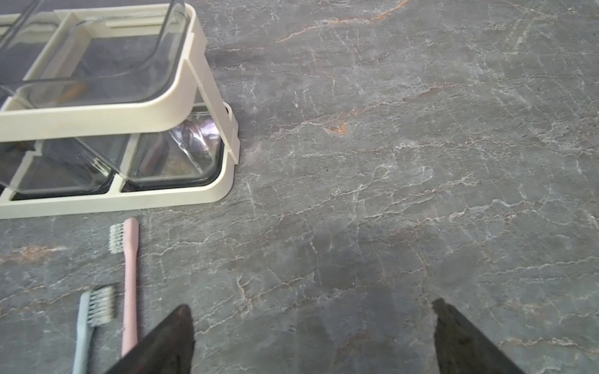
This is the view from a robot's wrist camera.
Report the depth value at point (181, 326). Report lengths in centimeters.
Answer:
It's about 9.6 cm away.
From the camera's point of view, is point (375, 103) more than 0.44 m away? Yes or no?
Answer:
no
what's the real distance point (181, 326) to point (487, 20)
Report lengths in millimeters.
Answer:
Somewhere around 389 mm.
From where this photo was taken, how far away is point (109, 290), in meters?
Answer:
Looks like 0.188 m.
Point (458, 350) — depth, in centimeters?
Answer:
8.9 cm from the camera.
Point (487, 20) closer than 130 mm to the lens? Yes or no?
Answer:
no
